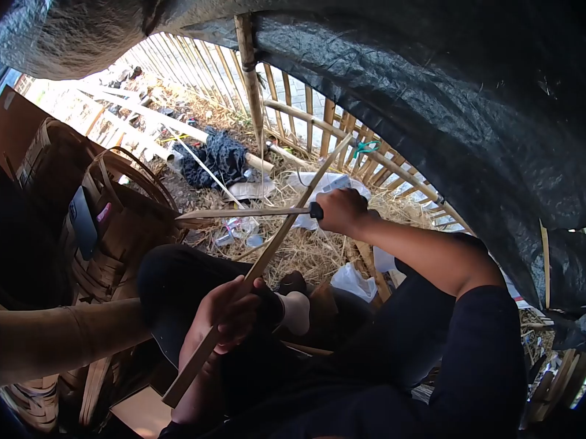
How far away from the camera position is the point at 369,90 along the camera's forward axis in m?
0.475

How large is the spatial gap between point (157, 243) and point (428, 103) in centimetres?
67.3

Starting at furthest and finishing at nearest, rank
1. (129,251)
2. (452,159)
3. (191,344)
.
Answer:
(452,159) → (129,251) → (191,344)

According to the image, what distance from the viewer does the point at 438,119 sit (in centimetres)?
39.1

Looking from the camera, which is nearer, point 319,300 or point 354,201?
point 354,201

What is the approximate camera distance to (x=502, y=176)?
0.346 meters

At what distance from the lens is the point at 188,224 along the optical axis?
2.033 feet

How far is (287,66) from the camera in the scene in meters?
0.642

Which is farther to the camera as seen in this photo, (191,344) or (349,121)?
(349,121)

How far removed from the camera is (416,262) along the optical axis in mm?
343

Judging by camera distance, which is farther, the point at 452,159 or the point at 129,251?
the point at 452,159

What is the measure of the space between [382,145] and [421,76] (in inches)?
17.70

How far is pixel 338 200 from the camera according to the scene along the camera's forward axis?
0.414 metres

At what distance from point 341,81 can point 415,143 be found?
0.931 feet

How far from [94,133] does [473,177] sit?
278.3 centimetres

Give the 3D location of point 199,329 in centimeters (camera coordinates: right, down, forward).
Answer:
(-12.5, 14.8, 25.7)

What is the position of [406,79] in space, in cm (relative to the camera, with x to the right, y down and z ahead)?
(26.2, -31.8, 39.5)

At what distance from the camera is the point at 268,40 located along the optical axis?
542mm

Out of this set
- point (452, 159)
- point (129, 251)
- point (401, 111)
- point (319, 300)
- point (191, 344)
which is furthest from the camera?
point (319, 300)

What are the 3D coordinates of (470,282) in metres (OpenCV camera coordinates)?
(0.260, 0.096, 0.244)

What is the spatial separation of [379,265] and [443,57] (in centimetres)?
72.8

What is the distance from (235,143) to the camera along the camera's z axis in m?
1.216

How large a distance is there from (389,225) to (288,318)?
1.179 ft
